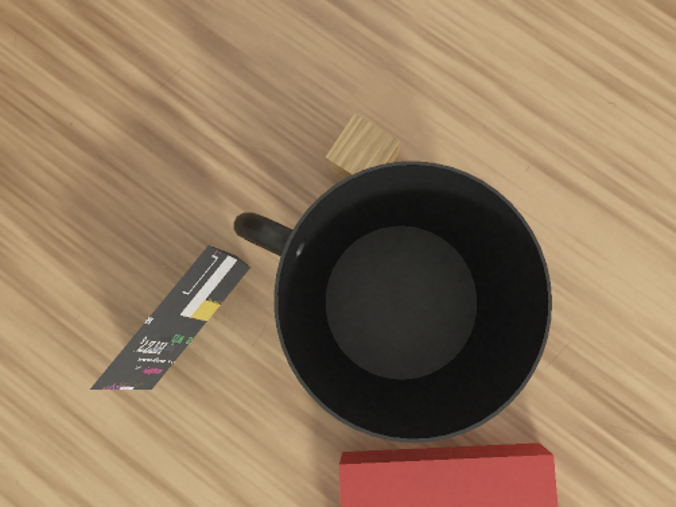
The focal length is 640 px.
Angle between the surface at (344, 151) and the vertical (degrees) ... 90
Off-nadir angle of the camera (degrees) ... 6
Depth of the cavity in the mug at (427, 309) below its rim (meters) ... 0.113
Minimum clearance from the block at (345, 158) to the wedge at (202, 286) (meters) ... 0.063
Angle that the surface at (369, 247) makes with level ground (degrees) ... 0
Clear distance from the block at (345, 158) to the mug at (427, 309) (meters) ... 0.015
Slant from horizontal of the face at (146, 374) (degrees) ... 79
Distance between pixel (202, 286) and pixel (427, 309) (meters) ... 0.106
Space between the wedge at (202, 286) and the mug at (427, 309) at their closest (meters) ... 0.016
